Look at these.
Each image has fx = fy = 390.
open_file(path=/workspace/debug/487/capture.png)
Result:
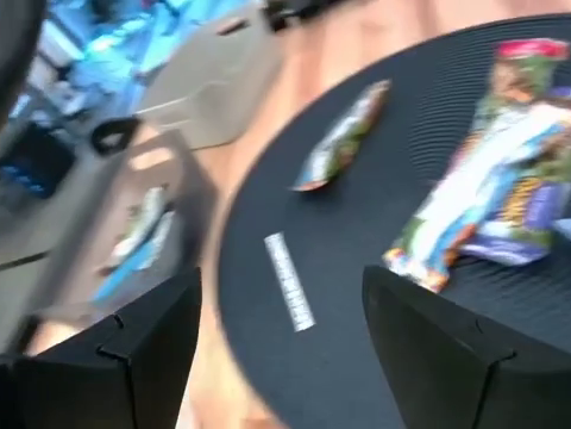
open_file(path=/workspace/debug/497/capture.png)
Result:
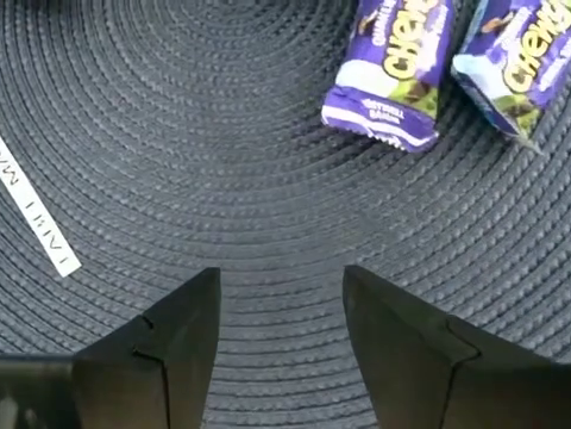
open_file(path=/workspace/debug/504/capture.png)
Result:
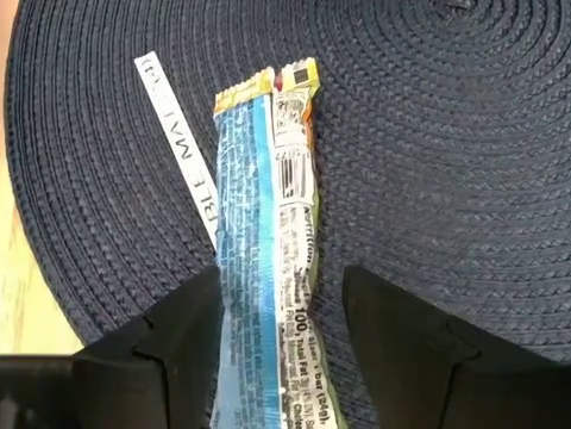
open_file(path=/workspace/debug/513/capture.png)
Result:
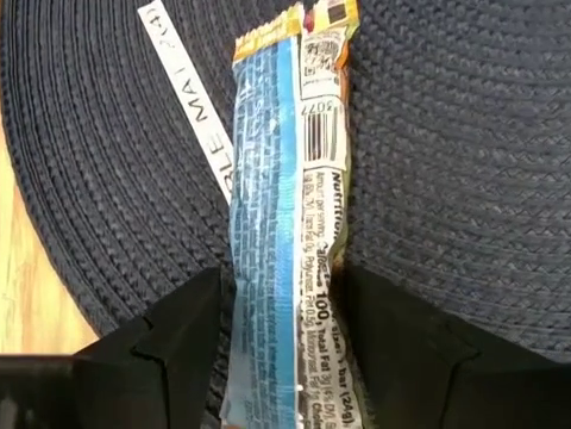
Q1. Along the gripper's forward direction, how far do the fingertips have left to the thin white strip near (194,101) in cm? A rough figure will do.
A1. 4

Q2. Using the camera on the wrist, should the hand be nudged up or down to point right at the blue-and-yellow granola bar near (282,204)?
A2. up

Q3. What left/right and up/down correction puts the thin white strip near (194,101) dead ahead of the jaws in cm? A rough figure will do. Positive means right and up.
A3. [-3, +5]

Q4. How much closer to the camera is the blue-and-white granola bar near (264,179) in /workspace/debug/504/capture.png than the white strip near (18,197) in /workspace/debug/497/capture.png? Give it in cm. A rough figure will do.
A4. 3

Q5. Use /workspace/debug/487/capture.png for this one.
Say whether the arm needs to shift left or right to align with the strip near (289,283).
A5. right

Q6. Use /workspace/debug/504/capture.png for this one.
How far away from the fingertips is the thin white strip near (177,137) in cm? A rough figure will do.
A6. 8

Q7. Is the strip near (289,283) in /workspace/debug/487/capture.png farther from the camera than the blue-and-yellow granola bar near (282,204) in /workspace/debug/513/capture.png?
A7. yes

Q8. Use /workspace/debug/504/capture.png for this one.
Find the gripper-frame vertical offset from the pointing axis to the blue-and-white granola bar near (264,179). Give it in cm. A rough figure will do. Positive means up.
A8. +2

